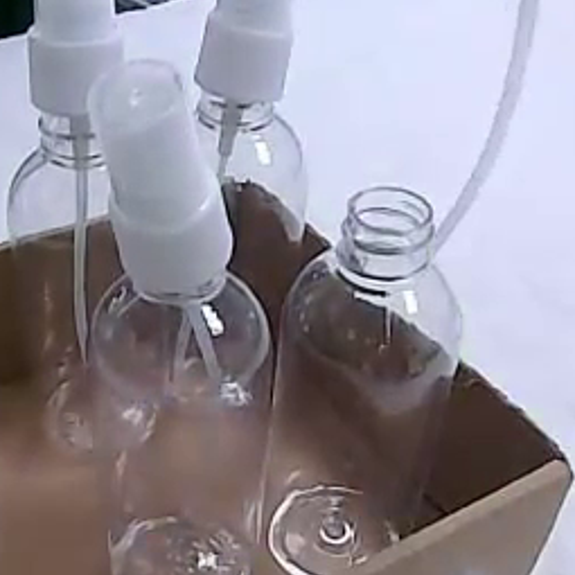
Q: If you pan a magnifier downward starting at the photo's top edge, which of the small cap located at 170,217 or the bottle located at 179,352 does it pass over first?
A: the small cap
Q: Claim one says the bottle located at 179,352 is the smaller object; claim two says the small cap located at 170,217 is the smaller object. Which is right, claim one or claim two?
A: claim two
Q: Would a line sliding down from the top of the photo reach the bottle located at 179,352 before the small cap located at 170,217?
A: no
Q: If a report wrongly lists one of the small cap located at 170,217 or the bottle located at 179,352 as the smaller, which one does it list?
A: the bottle
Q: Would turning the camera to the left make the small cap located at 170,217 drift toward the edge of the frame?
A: no
